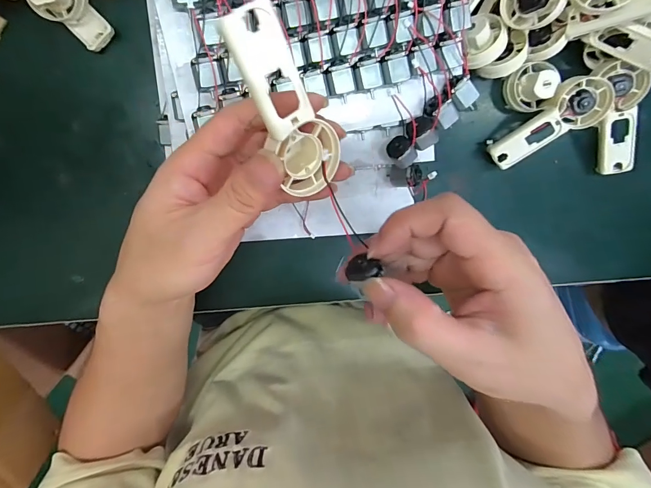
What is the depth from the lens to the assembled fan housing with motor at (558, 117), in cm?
29.7
